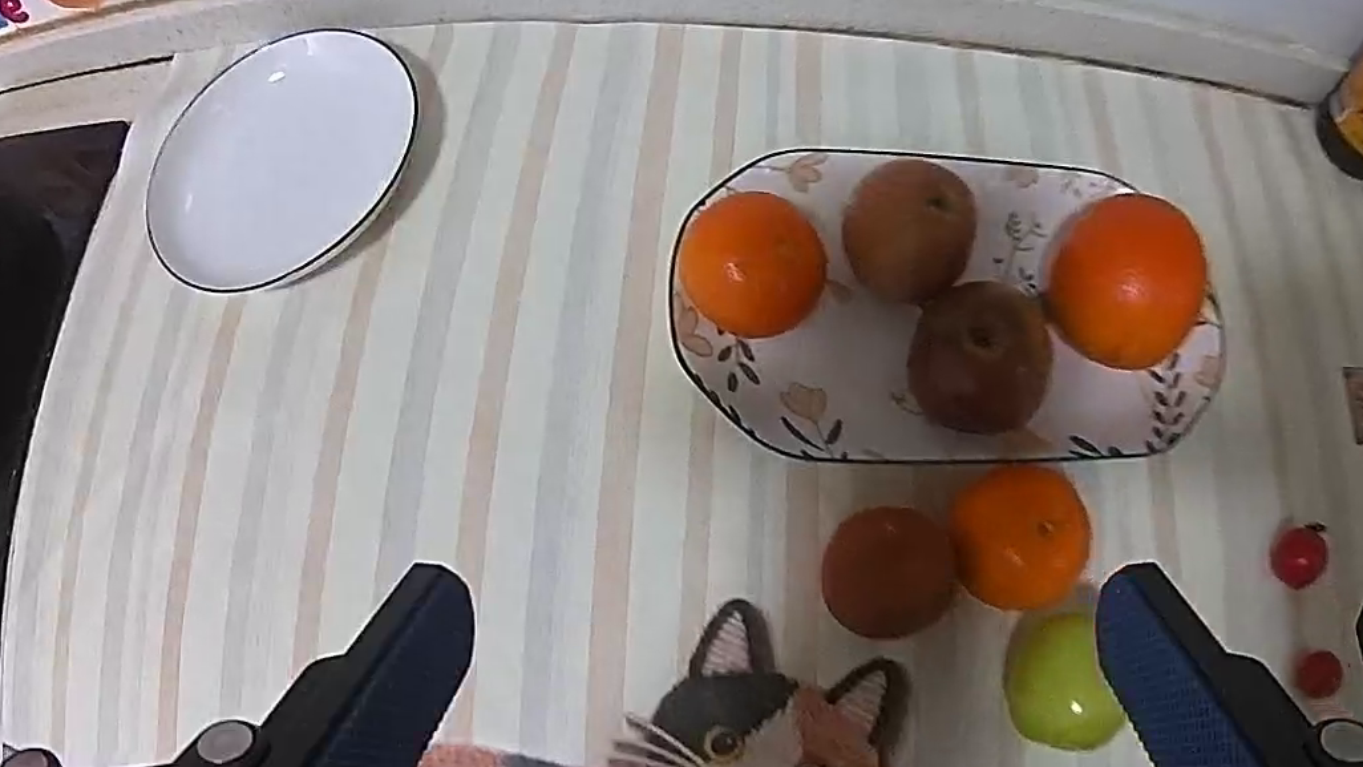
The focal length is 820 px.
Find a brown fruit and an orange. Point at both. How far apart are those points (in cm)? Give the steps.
Brown fruit: at (985, 348), depth ≈ 32.2 cm
Orange: at (748, 253), depth ≈ 33.2 cm
Offset in the image plane ≈ 10.3 cm
Depth offset = 33.2 - 32.2 = 1.0 cm
Distance = sqrt(offset in the image plane^2 + depth offset^2) = sqrt(10.3^2 + 1.0^2) = 10.3 cm
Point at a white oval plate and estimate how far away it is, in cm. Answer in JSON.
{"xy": [283, 156], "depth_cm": 39.5}
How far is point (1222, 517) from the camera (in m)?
0.36
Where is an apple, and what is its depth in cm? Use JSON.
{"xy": [1058, 697], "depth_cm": 28.4}
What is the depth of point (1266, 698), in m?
0.07
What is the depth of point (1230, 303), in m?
0.41
